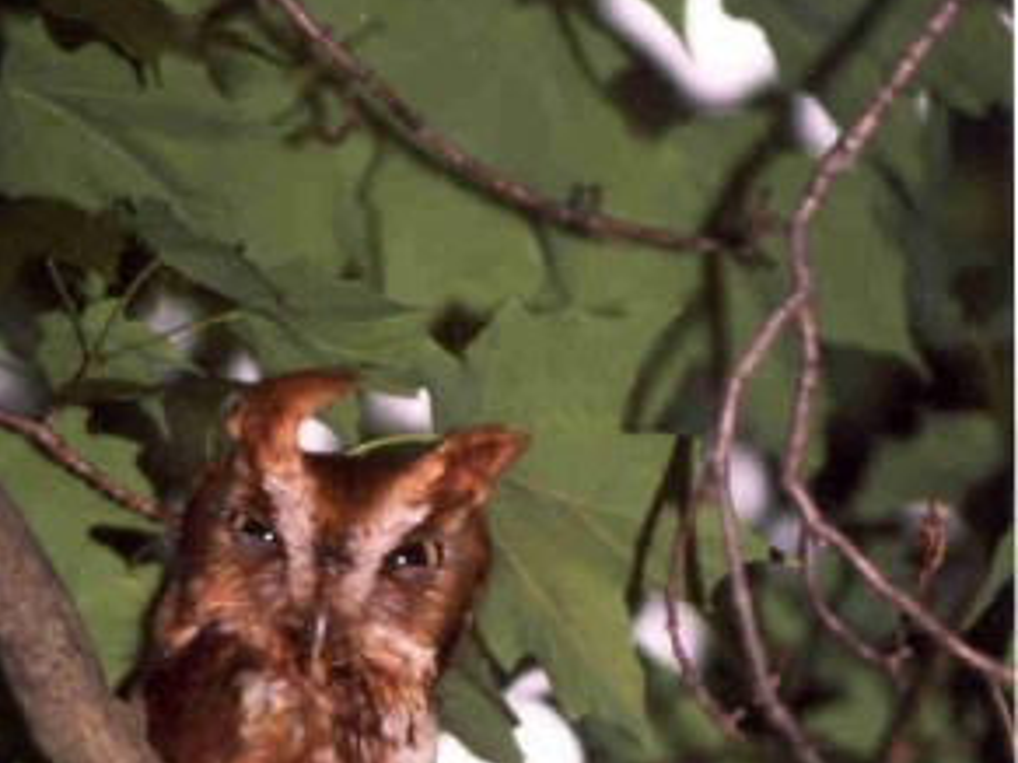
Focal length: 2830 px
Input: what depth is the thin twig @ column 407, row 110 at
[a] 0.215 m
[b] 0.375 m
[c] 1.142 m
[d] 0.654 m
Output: d
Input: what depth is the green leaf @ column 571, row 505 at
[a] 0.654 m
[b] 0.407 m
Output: a
